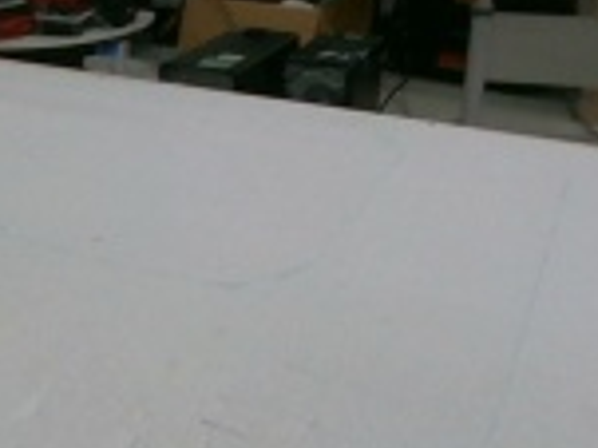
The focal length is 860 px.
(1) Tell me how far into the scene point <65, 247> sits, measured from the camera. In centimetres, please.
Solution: 29.9
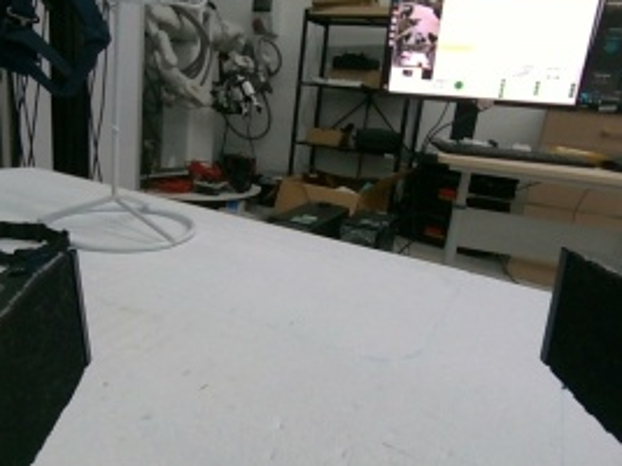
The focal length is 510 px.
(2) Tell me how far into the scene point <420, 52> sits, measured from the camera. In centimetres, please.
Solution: 169.4
